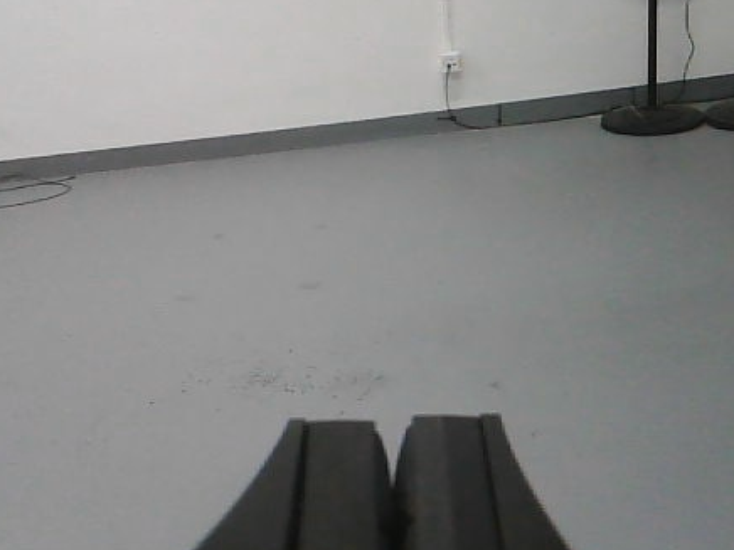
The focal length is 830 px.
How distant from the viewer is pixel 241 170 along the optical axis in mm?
3320

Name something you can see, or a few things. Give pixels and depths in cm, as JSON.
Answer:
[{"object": "wall", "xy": [211, 14], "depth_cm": 329.3}]

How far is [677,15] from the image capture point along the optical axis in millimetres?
3317

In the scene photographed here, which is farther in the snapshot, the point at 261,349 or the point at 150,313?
the point at 150,313

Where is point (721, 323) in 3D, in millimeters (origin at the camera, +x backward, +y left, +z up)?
(-1872, -802, -110)

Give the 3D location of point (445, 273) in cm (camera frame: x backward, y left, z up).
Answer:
(-227.2, -21.5, 0.5)

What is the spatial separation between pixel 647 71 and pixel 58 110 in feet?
7.934

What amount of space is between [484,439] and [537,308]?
6.317 ft

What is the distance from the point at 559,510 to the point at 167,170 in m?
2.475

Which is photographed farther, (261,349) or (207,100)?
(207,100)

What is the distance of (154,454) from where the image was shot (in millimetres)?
1682

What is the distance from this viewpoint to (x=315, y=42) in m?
3.355

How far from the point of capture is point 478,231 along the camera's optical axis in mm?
2517

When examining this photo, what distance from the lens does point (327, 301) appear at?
2.205 m

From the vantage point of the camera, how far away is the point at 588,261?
7.333 feet

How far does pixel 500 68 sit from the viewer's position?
3416mm

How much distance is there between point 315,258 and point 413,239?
0.300 m

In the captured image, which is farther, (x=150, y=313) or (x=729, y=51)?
(x=729, y=51)
